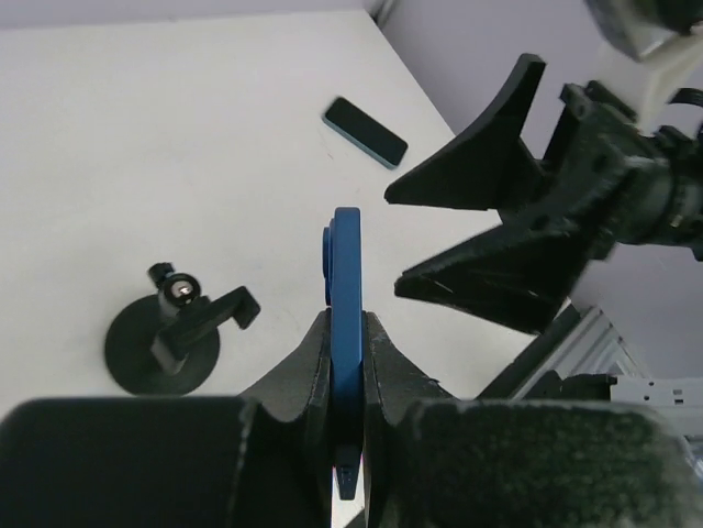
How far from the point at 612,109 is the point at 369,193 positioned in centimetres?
47.9

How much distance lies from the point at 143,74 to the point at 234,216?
0.770ft

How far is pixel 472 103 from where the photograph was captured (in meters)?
0.82

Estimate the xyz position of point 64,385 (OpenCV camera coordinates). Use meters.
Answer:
(-0.272, 0.108, 0.401)

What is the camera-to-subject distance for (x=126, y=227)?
484 millimetres

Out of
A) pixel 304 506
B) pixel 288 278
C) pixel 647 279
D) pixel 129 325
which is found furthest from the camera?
pixel 647 279

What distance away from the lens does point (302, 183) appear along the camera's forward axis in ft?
2.03

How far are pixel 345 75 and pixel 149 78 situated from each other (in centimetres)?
32.8

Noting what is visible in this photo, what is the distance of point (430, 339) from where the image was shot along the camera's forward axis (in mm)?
610

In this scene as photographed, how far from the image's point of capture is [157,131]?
0.55 m

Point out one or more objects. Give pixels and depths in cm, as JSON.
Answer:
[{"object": "flat dark rectangle", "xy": [366, 130], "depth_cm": 71.2}, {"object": "phone", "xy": [347, 274], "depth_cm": 11.5}]

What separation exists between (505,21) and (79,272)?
0.75 m

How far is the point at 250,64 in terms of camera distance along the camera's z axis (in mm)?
667

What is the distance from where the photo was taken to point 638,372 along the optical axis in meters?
0.79

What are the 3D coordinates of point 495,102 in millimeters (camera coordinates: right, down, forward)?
(89, -105, 268)

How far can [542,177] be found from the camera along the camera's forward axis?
25.1cm

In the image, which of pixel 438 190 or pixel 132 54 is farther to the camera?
pixel 132 54

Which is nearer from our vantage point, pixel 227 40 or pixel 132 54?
pixel 132 54
